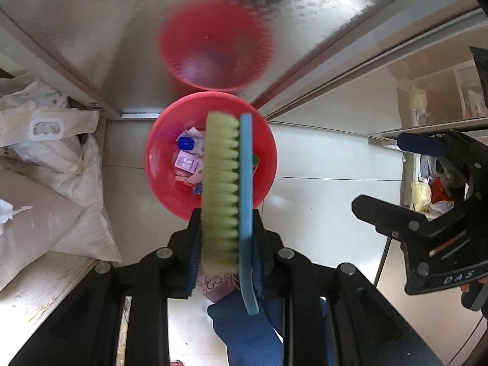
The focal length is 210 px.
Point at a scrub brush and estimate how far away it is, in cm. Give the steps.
Position in the image: (228, 163)
Opposite edges: (202, 214), (252, 212)
Apparent size = √((252 - 202)² + (214 - 212)²) = 50 px
True size ≈ 2.4 cm
Depth = focal length · true size / apparent size = 210 · 2.4 / 50 = 10.1 cm
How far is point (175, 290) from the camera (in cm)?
6.2
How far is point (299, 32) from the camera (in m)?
0.14
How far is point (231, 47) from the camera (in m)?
0.17
